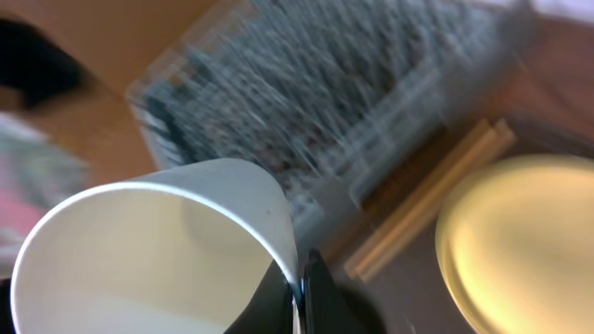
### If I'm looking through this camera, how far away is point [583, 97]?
32.8cm

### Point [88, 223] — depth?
10.4cm

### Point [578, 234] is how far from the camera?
26.5cm

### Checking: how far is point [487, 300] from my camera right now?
27.2cm

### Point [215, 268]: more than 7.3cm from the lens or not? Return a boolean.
true

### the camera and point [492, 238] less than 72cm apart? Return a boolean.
true

